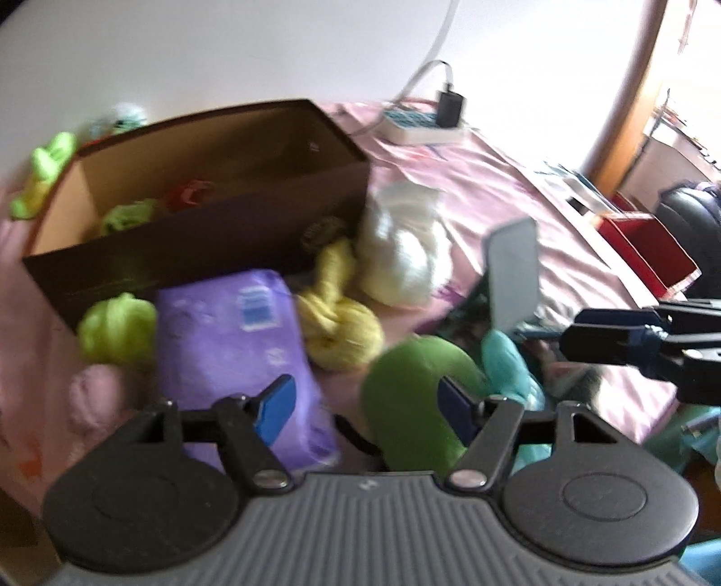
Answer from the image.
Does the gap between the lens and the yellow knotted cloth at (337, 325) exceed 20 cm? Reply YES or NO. YES
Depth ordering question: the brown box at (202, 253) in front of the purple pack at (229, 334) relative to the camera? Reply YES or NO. NO
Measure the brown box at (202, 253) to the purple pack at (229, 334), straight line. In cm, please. The brown box at (202, 253) and the purple pack at (229, 334) are 7.6 cm apart.
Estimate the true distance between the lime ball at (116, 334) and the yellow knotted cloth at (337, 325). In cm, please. The lime ball at (116, 334) and the yellow knotted cloth at (337, 325) are 17.2 cm apart.
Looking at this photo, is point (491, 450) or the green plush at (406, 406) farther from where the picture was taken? When point (491, 450) and the green plush at (406, 406) are compared by camera distance, the farther is the green plush at (406, 406).
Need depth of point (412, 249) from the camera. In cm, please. The range from the camera to point (412, 249) is 27.6 cm.
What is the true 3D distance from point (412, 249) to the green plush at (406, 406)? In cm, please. The segment joining point (412, 249) and the green plush at (406, 406) has a length of 13.9 cm.
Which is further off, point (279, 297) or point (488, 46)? Between point (488, 46) and point (279, 297), the one that lies farther from the camera is point (488, 46).
